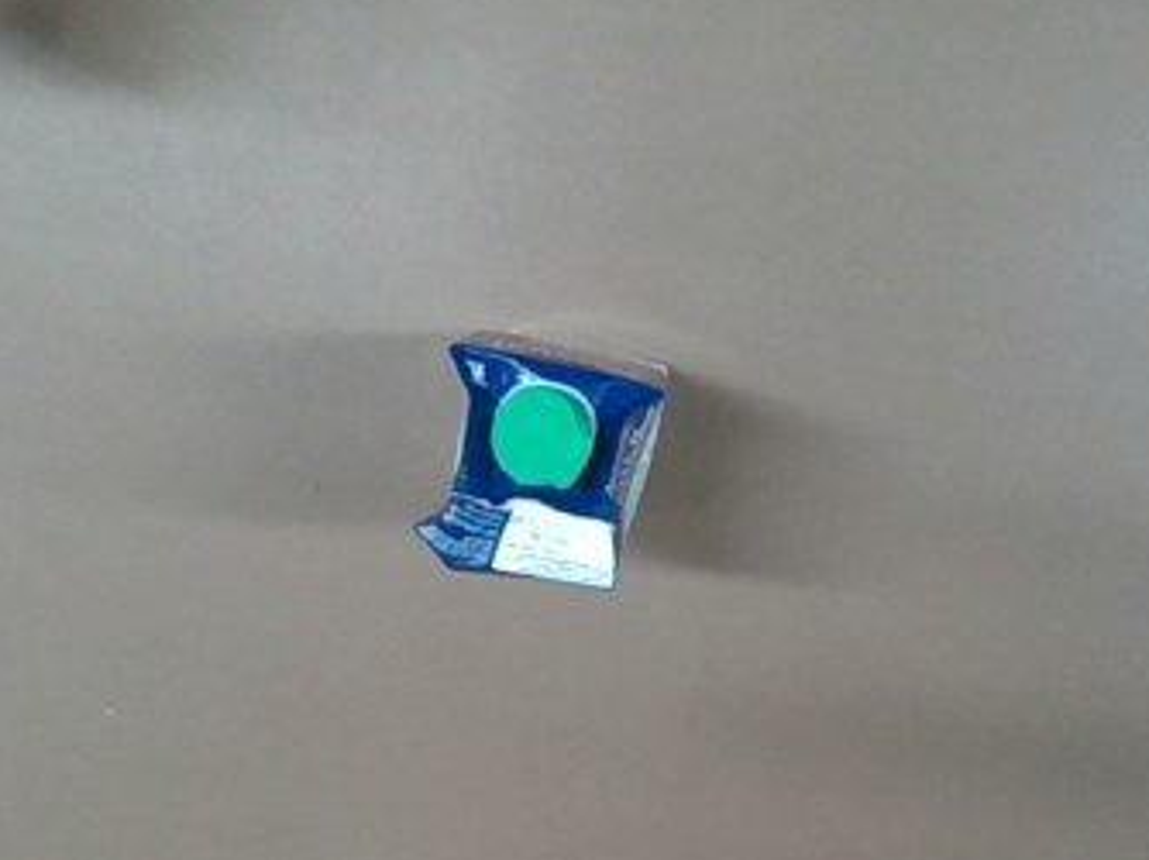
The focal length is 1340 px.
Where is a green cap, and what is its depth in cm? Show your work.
Position in the image: (545, 424)
Endpoints: (490, 435), (596, 435)
Size in pixels = 596 − 490 = 106 px
Real size ≈ 3.4 cm
Depth = focal length × real size ÷ size in pixels = 1340 × 3.4 ÷ 106 = 43.0 cm
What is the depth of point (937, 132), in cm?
58.9
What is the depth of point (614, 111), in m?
0.59
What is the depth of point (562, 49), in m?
0.59
